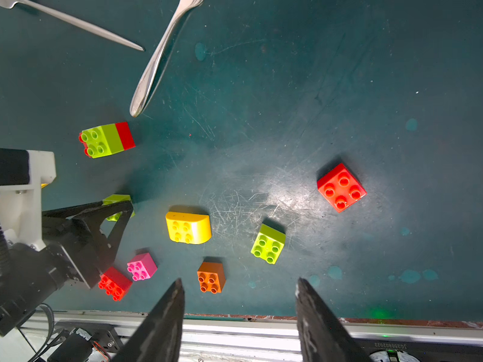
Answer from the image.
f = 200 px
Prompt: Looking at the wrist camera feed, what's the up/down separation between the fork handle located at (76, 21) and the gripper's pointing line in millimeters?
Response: up by 134 mm

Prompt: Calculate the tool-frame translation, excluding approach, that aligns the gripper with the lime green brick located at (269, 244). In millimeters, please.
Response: right by 39 mm, then down by 82 mm

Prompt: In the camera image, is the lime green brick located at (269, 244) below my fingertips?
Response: no

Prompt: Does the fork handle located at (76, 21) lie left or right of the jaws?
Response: left

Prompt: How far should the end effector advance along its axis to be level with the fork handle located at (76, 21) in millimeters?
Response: 225 mm

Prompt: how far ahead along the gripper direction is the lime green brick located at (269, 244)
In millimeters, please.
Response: 116 mm

